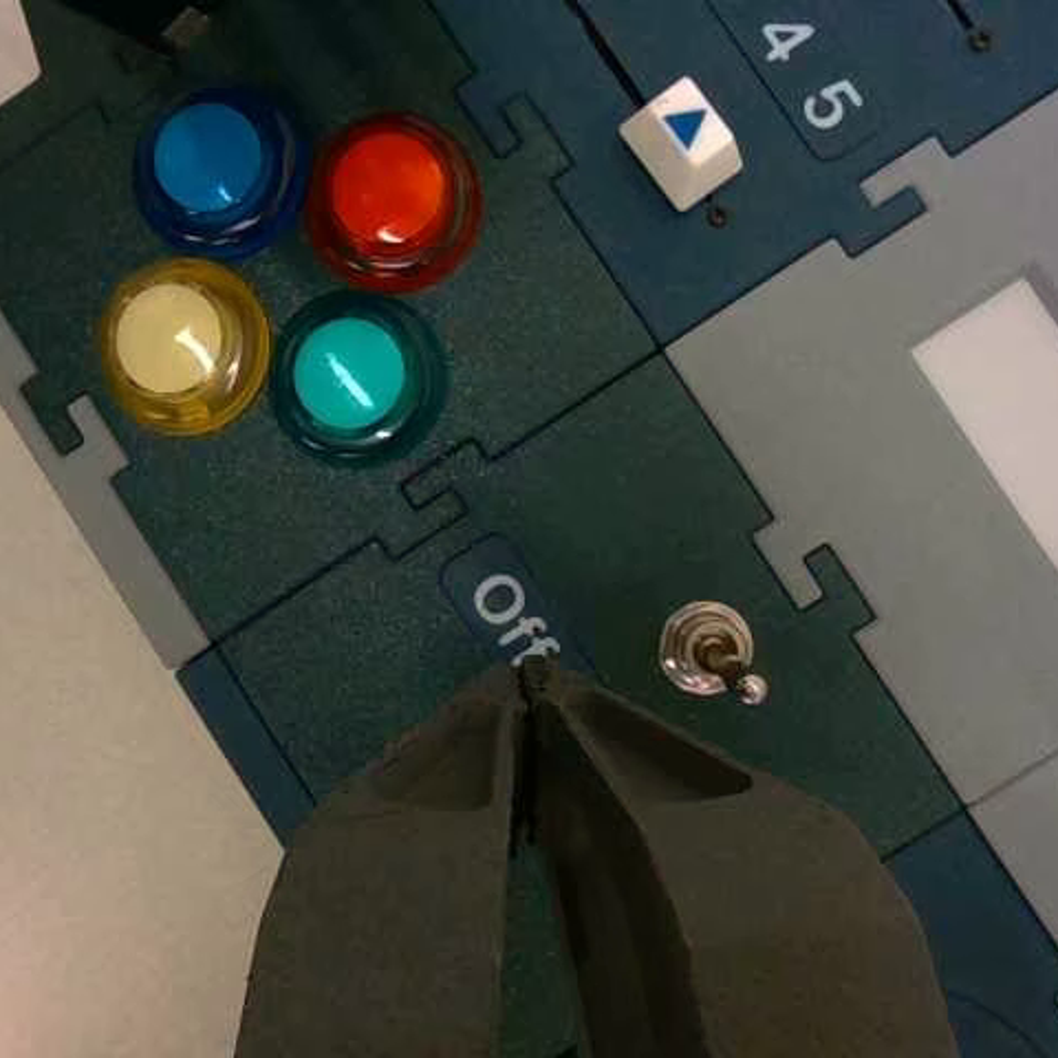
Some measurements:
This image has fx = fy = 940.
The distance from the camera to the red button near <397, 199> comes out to 164 mm.
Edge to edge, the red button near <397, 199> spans 30 mm.
